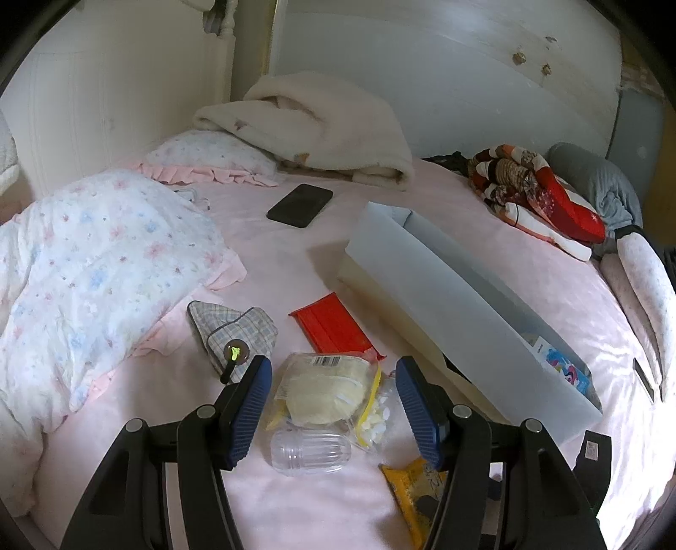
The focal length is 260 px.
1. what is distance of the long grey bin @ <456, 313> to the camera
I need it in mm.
198 millimetres
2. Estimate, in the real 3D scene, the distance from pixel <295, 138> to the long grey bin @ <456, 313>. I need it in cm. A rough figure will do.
57 centimetres
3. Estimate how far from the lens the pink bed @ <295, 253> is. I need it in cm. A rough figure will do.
39 centimetres
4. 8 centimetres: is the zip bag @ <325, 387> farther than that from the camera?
Yes
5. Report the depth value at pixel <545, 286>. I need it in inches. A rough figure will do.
17 inches
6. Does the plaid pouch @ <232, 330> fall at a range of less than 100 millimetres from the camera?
No
